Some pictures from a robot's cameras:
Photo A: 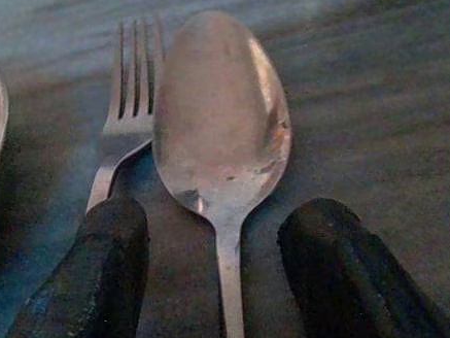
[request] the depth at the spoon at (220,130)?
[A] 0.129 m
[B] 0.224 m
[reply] A
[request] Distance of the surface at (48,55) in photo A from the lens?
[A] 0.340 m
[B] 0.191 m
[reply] B
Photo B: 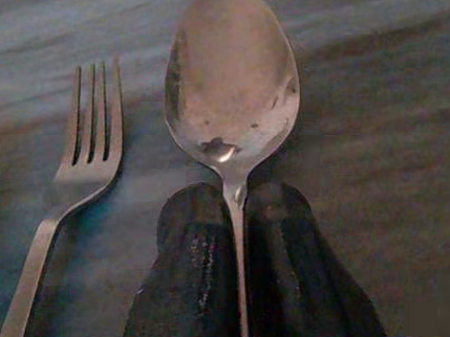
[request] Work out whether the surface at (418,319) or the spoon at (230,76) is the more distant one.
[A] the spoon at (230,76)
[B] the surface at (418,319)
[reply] A
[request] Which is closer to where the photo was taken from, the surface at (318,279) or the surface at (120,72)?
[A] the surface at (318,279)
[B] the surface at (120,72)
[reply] A
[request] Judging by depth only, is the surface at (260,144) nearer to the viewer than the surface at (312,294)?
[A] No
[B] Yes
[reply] A
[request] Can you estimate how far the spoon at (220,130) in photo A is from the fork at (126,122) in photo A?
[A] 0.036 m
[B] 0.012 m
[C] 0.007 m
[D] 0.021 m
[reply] A
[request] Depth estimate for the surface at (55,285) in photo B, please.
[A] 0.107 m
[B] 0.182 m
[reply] A
